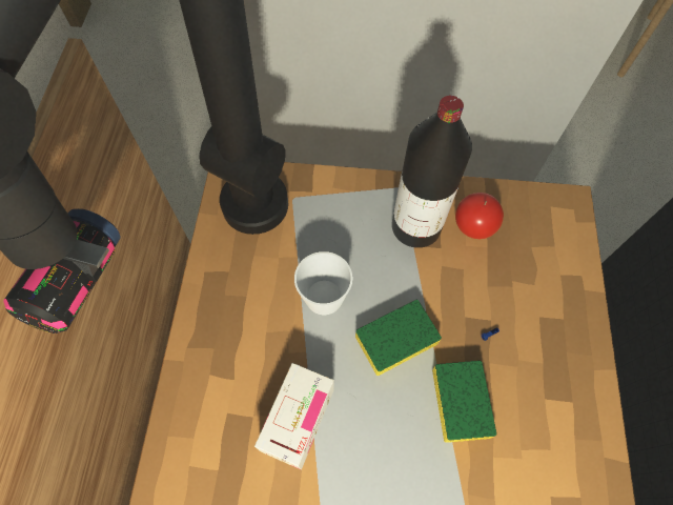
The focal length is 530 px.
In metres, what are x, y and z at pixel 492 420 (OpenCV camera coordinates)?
(0.224, 0.241, 0.763)

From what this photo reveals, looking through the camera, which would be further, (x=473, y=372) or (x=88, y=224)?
(x=473, y=372)

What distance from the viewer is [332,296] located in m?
0.877

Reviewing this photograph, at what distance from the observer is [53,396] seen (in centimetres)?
79.0

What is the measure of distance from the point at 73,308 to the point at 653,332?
3.333ft

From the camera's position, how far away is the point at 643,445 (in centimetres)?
103.6

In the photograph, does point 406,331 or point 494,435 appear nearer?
point 494,435

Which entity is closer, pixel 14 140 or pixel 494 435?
pixel 14 140

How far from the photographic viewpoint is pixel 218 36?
58.5 centimetres

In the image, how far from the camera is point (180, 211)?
1834 millimetres

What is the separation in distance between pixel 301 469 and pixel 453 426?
0.743ft

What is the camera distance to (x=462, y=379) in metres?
0.788

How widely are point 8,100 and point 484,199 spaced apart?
0.693 meters

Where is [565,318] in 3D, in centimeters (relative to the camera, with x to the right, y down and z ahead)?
(37.3, 10.7, 86.6)

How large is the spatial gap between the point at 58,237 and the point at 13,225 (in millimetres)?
50

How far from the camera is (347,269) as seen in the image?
2.691 ft

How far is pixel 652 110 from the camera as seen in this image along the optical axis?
204.0 centimetres
